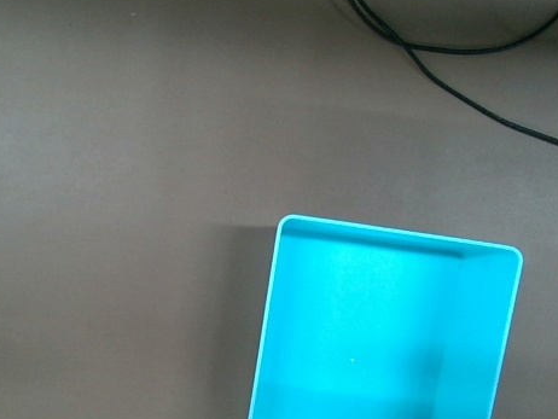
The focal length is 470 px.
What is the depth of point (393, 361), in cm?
55.1
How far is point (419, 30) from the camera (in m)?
0.520
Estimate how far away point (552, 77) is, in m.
0.518
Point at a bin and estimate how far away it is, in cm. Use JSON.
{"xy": [500, 343], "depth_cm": 45.8}
